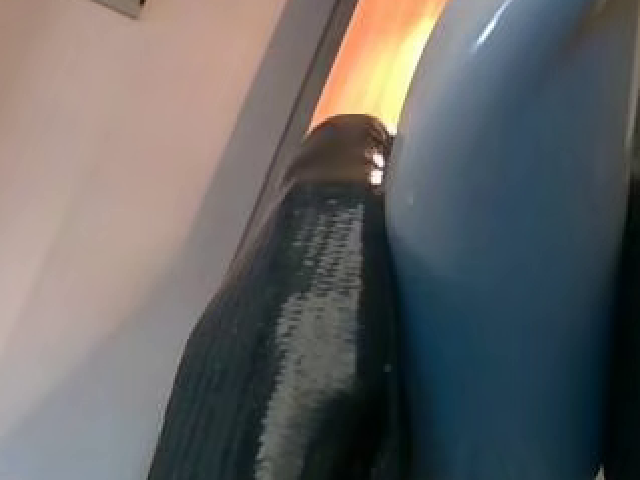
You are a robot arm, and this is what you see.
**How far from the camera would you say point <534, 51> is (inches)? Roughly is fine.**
I'd estimate 2 in.

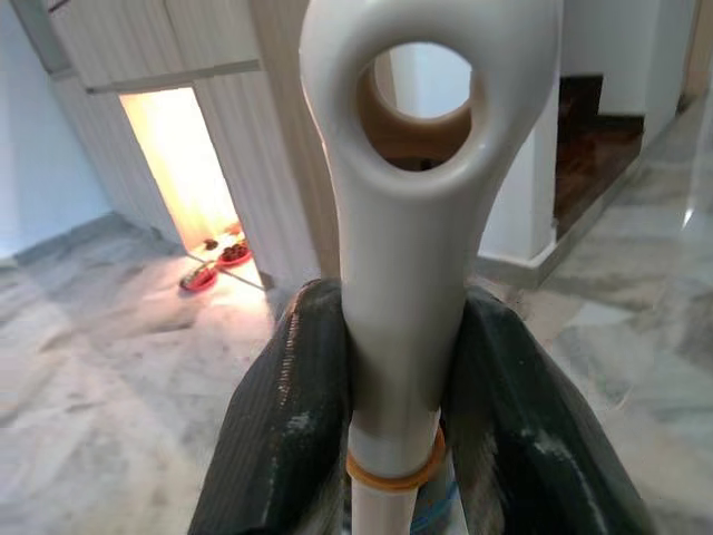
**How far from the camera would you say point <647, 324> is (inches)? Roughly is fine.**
I'd estimate 44 in.

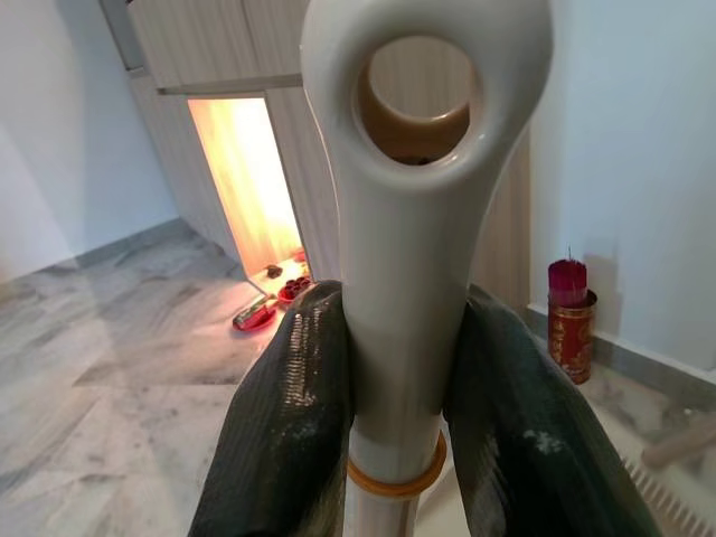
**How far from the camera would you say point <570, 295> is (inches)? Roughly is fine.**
I'd estimate 37 in.

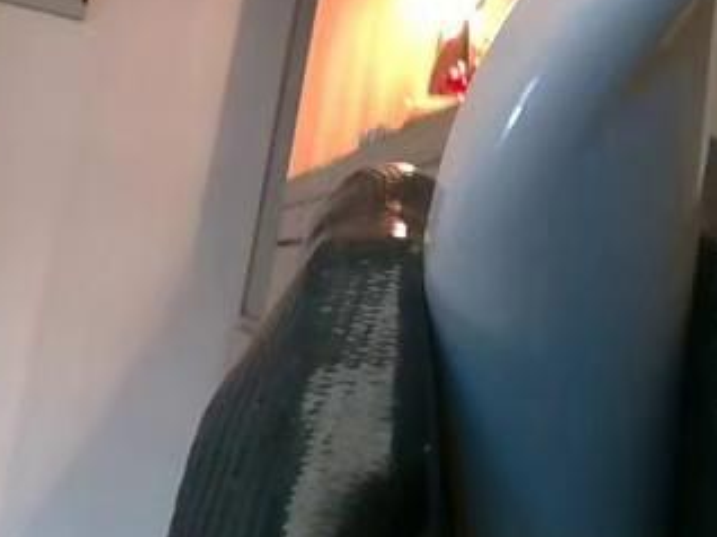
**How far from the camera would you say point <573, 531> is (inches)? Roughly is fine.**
I'd estimate 3 in.

